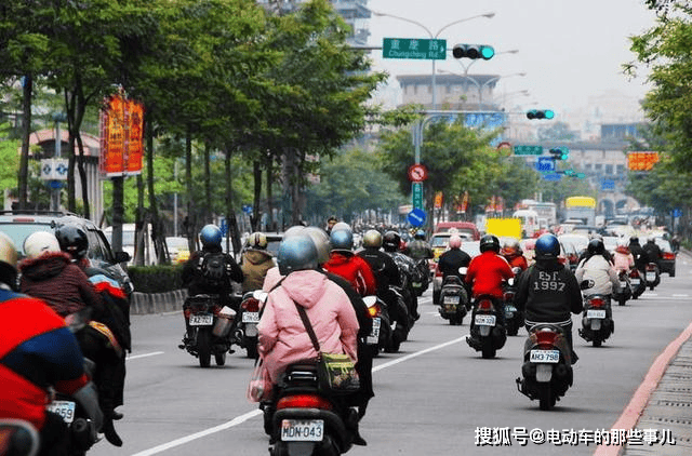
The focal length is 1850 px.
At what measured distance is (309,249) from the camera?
10820 mm

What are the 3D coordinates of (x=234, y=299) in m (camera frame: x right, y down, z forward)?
(-1.40, 0.90, 23.12)

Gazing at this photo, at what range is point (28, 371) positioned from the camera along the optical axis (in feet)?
21.1

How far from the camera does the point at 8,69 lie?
34.3 meters

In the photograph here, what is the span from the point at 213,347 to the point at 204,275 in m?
0.90

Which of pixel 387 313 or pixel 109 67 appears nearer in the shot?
pixel 387 313

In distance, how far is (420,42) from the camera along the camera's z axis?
4666 centimetres

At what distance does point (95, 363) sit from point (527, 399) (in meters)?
7.91

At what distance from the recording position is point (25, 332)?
21.1ft

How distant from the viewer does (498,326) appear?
25.3 m

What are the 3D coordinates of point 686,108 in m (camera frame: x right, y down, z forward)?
(7.93, -2.78, 43.16)

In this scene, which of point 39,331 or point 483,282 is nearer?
point 39,331

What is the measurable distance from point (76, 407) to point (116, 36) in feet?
79.3

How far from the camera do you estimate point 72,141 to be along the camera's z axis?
4062 cm

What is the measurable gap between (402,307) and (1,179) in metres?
48.6

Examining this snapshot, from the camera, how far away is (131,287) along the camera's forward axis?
26.1m

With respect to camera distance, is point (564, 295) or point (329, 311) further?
point (564, 295)

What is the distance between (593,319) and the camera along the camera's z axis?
93.6ft

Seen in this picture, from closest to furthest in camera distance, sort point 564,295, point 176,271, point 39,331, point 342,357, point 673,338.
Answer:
point 39,331, point 342,357, point 564,295, point 673,338, point 176,271

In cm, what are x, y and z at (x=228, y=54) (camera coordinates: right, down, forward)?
(-263, -390, 4156)

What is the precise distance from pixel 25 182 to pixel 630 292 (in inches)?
599

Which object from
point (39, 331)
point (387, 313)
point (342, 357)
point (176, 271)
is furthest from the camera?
point (176, 271)

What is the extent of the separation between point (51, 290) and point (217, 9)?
28160 mm
